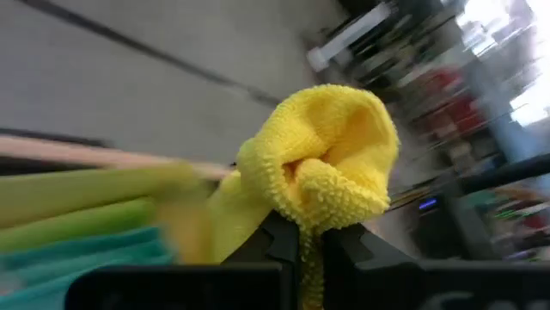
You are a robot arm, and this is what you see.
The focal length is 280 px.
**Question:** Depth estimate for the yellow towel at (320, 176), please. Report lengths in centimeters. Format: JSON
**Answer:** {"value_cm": 7.9}

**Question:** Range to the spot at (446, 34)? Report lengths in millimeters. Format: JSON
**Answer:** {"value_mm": 3246}

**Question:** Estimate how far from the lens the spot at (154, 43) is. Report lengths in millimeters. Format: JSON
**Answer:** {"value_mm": 1511}

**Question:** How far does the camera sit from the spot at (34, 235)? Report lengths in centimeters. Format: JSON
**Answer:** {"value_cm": 16.8}

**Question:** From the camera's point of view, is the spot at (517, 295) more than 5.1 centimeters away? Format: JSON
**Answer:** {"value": false}

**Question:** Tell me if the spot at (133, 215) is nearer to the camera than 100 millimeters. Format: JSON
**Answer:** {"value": false}

